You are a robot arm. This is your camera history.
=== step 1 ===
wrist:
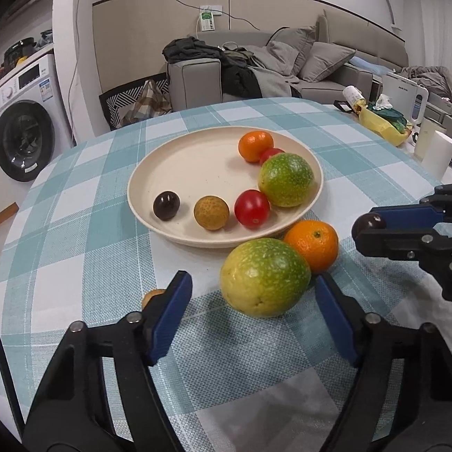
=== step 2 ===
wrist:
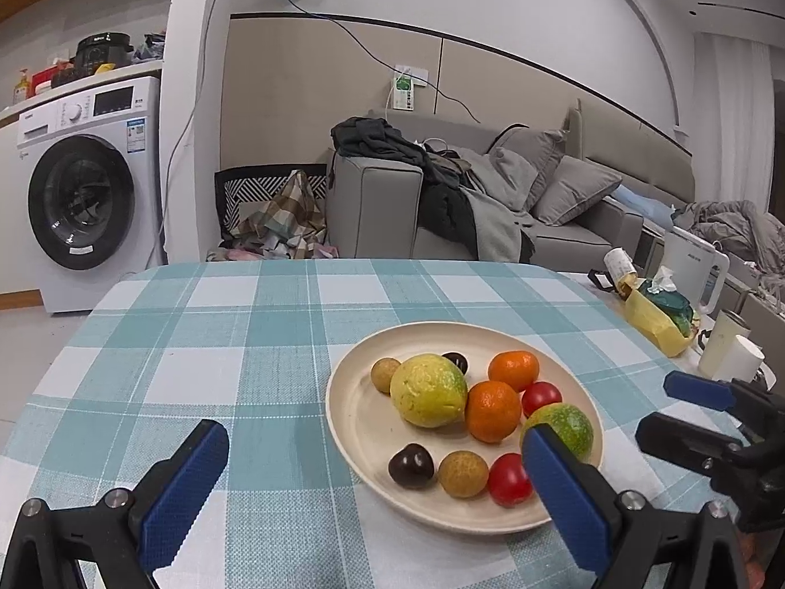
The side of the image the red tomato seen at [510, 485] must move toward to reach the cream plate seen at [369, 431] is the left.
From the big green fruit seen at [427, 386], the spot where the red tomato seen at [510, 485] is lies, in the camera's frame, 5.0 cm right, 5.9 cm down and 4.7 cm back.
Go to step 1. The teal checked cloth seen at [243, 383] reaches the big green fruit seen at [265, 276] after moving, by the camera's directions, 1.3 cm right, 7.9 cm up and 0.6 cm forward.
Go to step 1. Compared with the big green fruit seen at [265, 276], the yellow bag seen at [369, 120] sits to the right in the photo.
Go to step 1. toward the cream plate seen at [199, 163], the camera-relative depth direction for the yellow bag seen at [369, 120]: closer
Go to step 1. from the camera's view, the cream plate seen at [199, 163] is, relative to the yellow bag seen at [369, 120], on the left.
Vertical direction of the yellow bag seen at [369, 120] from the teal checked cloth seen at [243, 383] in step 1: up
